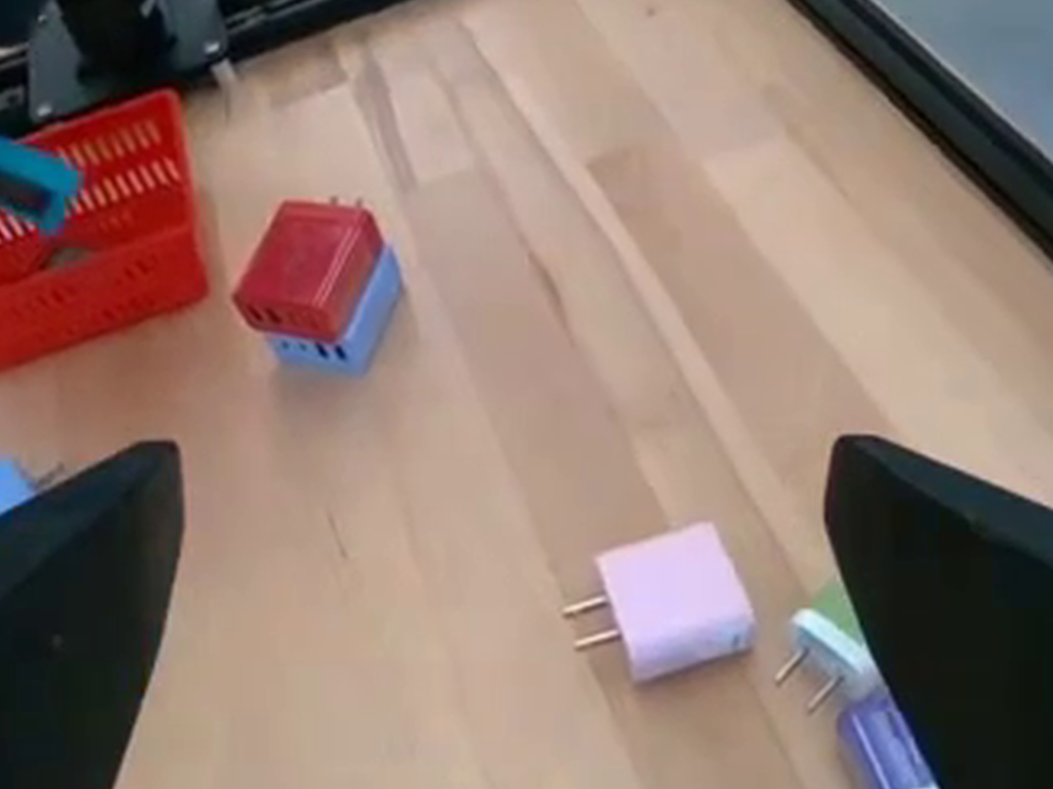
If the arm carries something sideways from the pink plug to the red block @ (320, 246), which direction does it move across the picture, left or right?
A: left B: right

A

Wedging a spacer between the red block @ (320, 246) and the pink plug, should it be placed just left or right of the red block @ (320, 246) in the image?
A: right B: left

A

